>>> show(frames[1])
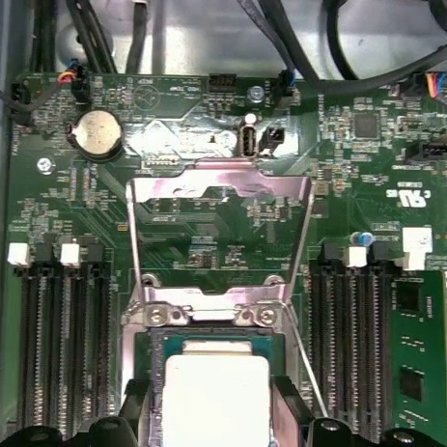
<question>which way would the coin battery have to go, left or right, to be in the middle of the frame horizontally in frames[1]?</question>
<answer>right</answer>
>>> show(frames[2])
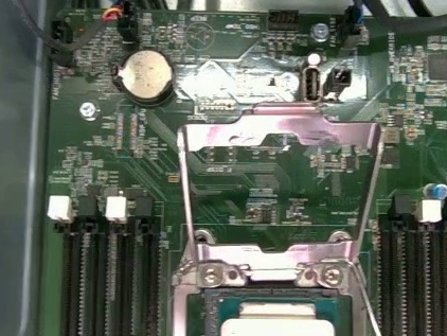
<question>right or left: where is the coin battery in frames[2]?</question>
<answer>left</answer>
